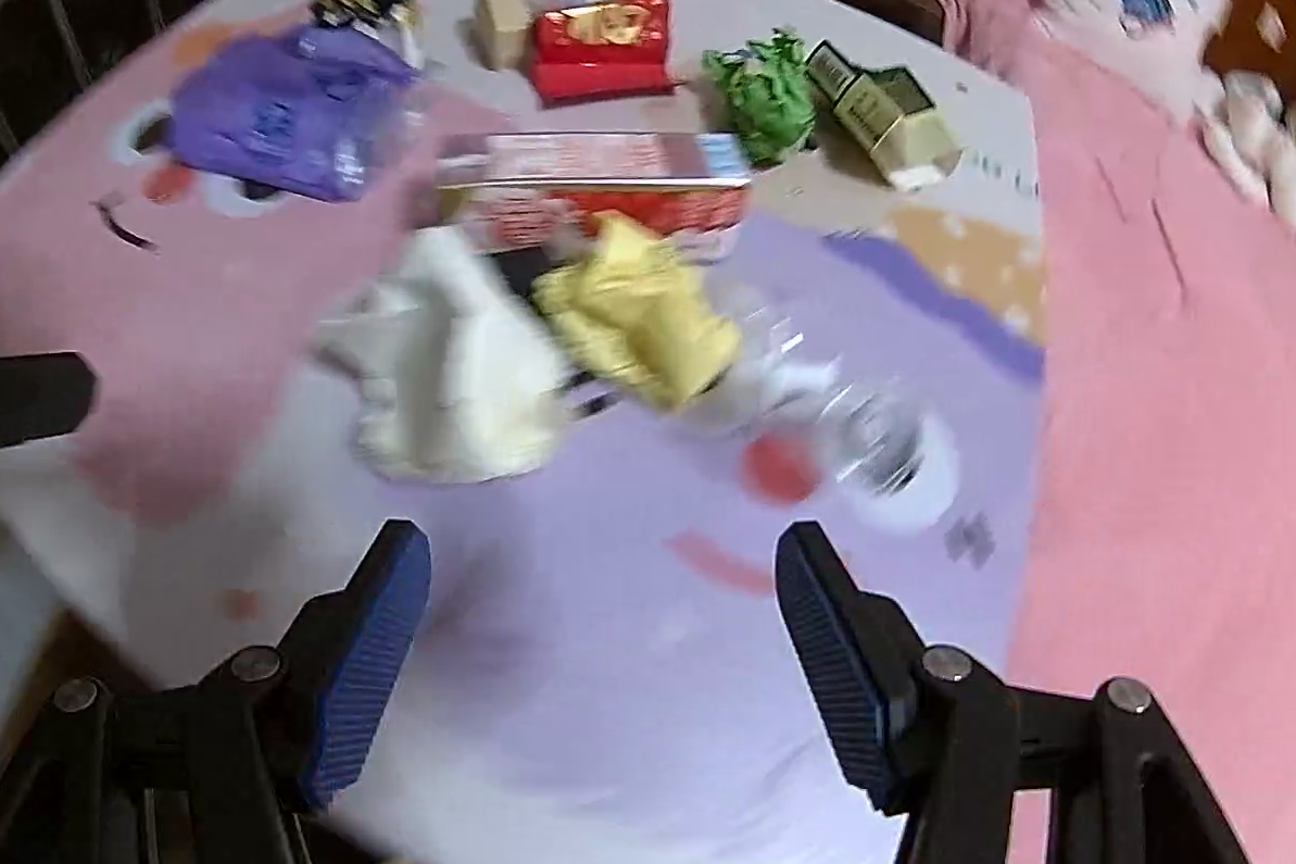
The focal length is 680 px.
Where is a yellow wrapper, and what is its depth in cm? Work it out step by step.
Position in the image: (631, 312)
Endpoints: (584, 262), (707, 385)
Apparent size = √((707 - 584)² + (385 - 262)²) = 174 px
Actual size ≈ 7.5 cm
Distance = focal length × actual size / apparent size = 680 × 7.5 / 174 = 29.3 cm
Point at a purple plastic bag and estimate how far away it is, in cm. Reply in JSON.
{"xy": [299, 111], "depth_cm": 33.4}
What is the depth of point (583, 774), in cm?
21.8
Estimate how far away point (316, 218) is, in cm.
34.2
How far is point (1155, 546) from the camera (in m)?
0.43
